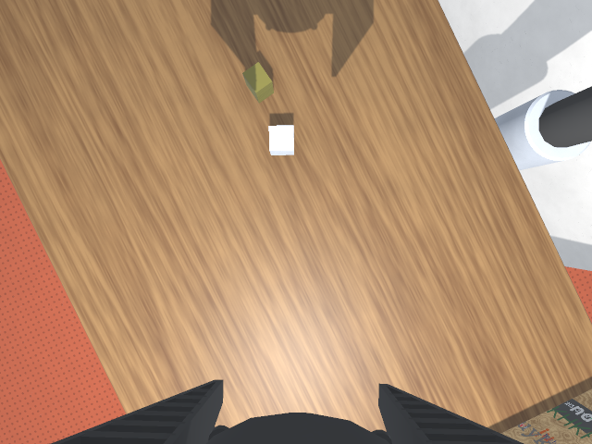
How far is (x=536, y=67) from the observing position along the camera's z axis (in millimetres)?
612

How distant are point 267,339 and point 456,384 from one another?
257 mm

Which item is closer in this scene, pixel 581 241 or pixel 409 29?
pixel 409 29

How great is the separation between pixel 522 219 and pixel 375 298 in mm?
220

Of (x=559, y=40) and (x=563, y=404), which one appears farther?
(x=559, y=40)

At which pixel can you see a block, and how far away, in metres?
[258,82], 0.387 metres

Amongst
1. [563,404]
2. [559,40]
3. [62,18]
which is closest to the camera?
[62,18]

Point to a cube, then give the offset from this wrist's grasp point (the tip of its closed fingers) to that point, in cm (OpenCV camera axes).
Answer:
(281,140), offset (-1.9, -16.8, 26.4)

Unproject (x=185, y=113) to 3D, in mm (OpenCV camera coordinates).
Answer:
(-145, -142, 422)

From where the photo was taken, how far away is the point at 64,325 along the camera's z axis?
1.302 m

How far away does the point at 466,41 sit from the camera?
74.6 cm

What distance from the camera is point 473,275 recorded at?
0.426 metres

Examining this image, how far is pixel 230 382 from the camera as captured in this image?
42.5 cm

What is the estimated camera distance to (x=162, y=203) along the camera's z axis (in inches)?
16.64

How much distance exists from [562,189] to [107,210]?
33.57 inches

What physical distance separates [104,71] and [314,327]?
43.3 centimetres

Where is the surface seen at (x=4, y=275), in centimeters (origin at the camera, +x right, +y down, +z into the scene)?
(-117.4, 21.4, 129.8)

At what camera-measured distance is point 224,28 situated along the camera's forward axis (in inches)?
16.59

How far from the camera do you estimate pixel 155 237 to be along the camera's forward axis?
0.423 metres
